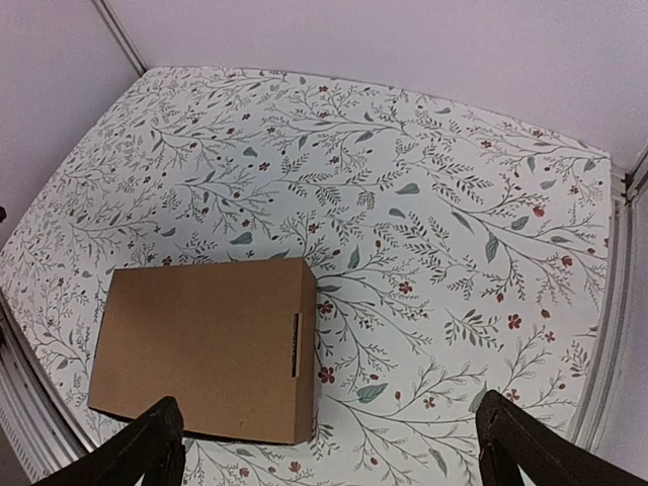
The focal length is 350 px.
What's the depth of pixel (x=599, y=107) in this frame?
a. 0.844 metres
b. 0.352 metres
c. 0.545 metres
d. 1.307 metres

b

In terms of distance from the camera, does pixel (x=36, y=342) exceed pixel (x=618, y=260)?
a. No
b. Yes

b

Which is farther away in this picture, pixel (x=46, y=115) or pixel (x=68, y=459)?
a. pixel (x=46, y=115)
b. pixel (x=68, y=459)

a

